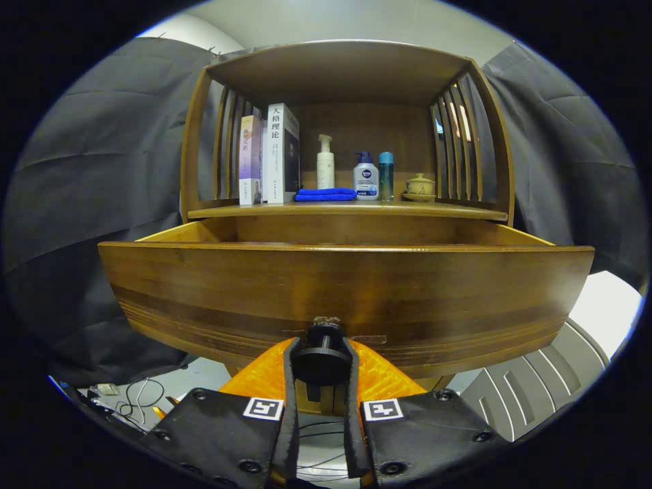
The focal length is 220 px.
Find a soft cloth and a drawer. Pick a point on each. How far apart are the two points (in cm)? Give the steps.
Soft cloth: pixel (308, 194), depth ≈ 47.8 cm
Drawer: pixel (449, 291), depth ≈ 14.2 cm
Offset in the image plane ≈ 22.4 cm
Depth offset = 47.8 - 14.2 = 33.6 cm
Total distance = √(offset in the image plane² + depth offset²) = √(22.4² + 33.6²) = 40.4 cm
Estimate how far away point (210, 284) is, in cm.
15.9
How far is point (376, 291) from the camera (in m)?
0.147
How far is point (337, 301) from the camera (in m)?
0.153
